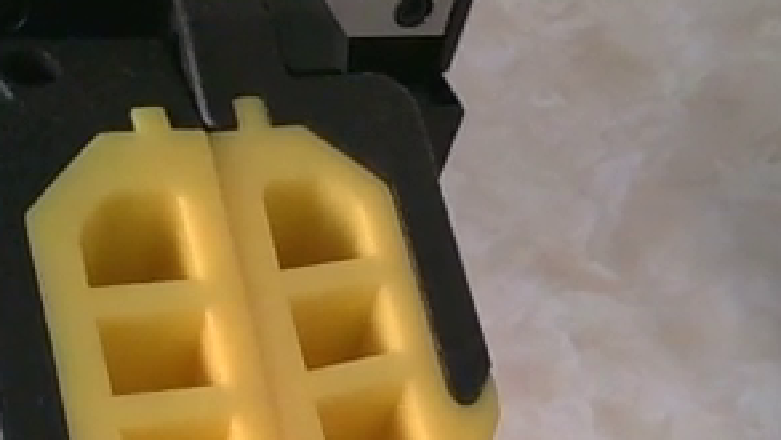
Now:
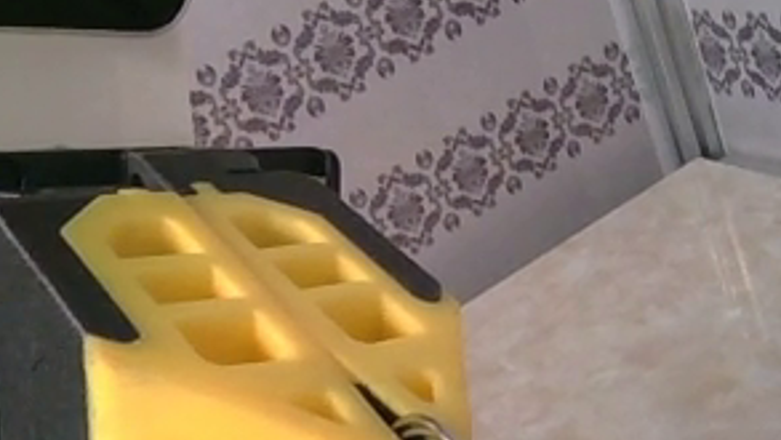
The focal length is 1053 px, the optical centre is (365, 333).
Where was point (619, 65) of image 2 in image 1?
out of view
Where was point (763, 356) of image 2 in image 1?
out of view
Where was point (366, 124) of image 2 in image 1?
out of view
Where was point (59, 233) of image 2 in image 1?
moved
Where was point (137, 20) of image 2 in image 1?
moved
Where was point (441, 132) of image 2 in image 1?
out of view
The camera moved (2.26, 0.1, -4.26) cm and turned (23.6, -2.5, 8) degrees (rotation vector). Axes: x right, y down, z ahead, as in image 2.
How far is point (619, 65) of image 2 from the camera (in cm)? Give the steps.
Match in image 1: out of view, so can't triangulate
Estimated depth: about 83.9 cm
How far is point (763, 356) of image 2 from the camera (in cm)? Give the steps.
Match in image 1: out of view, so can't triangulate
Estimated depth: about 59.3 cm
